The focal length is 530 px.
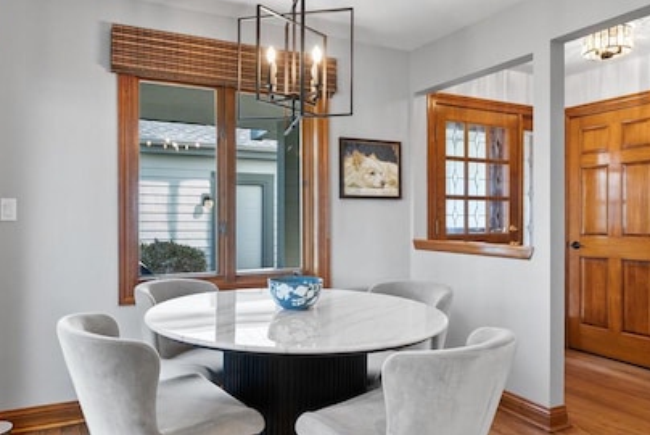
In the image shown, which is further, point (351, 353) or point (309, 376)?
point (309, 376)

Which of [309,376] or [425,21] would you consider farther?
[425,21]

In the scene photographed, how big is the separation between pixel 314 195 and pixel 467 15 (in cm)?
150

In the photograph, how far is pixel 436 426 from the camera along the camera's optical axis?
4.67 ft

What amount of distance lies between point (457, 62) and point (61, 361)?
3053 millimetres

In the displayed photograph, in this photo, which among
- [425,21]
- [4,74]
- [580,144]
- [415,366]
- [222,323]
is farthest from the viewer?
[580,144]

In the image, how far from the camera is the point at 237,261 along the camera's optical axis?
3407mm

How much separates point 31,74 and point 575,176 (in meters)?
4.20

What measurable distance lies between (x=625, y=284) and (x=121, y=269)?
373 cm

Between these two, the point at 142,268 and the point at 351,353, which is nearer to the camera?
the point at 351,353

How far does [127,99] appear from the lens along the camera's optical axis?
2.99 meters

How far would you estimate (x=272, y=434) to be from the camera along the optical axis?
6.28 ft

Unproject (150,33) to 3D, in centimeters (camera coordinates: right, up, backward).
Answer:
(-101, 106, -299)

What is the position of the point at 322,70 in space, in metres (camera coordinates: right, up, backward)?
(-0.01, 0.59, -2.10)

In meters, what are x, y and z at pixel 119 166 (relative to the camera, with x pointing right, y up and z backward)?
(-1.17, 0.29, -2.95)

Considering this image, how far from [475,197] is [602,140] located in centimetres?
116

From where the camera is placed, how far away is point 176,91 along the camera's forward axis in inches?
127

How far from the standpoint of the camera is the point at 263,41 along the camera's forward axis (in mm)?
3423

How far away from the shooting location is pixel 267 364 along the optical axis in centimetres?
193

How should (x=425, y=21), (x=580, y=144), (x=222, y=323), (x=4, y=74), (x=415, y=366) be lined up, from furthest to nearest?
(x=580, y=144), (x=425, y=21), (x=4, y=74), (x=222, y=323), (x=415, y=366)

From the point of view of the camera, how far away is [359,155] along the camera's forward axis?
3.77 m

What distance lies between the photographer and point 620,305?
14.0 feet

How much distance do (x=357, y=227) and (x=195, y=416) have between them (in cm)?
228
